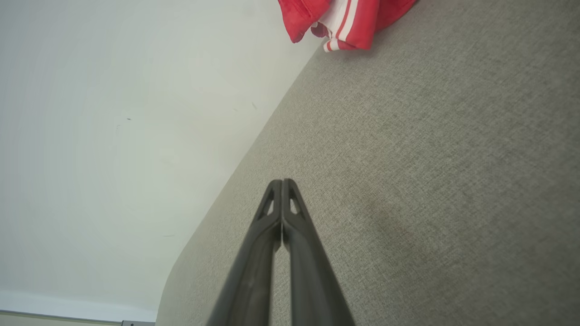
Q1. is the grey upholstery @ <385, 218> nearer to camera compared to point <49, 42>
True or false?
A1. true

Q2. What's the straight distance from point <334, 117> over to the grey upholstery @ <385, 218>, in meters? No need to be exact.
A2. Roughly 0.13 m.

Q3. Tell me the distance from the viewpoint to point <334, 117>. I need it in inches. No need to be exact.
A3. Maybe 10 in.

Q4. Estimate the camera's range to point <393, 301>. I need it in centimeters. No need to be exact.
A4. The depth is 13 cm.

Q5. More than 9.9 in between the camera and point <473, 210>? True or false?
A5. false

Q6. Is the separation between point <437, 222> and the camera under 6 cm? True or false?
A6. false

